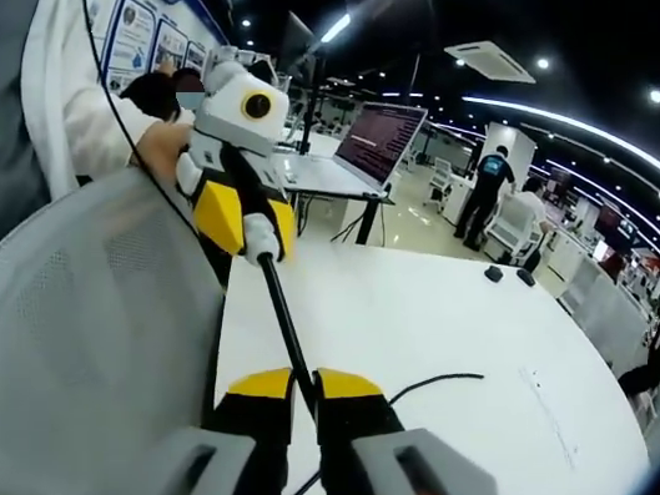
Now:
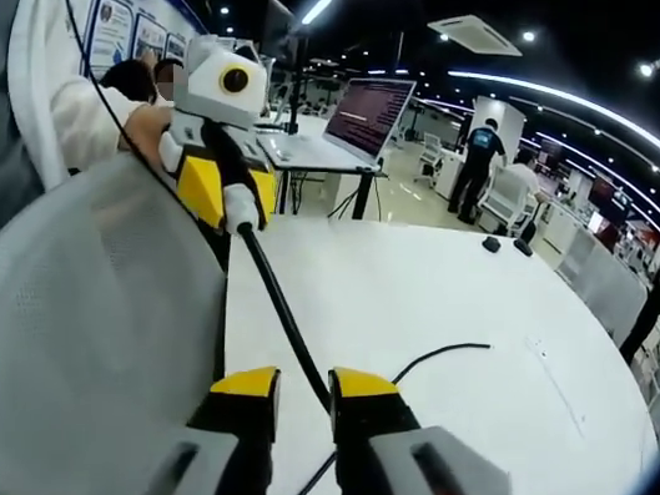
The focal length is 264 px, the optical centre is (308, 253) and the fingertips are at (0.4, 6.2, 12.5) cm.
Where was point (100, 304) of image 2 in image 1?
[98, 314]
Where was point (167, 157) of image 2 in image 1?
[185, 179]
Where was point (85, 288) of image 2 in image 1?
[84, 297]
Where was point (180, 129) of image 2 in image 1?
[199, 151]
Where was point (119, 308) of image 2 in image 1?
[115, 319]
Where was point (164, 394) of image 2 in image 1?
[154, 405]
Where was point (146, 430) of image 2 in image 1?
[135, 438]
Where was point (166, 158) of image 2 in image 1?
[183, 180]
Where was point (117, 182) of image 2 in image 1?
[125, 195]
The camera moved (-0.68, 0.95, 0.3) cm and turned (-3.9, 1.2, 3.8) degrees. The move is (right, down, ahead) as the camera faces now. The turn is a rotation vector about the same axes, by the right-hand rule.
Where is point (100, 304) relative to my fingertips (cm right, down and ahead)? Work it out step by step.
Same point in image 1: (98, 314)
Lens distortion: too large to triangulate
Depth by eye: about 16.6 cm
Right of the camera: about -17.2 cm
Down from the camera: about 4.3 cm
Offset = (right, down, depth) - fingertips = (-17.2, 4.3, 16.6) - (0.4, 6.2, 12.5) = (-17.6, -1.9, 4.1) cm
Between the fingers? no
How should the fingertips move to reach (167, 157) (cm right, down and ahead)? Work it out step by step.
Same point in image 1: (185, 179)
Lens distortion: too large to triangulate
Depth by eye: about 15.3 cm
Right of the camera: about -9.5 cm
Down from the camera: about -6.5 cm
Offset = (right, down, depth) - fingertips = (-9.5, -6.5, 15.3) - (0.4, 6.2, 12.5) = (-9.9, -12.7, 2.8) cm
Between the fingers? no
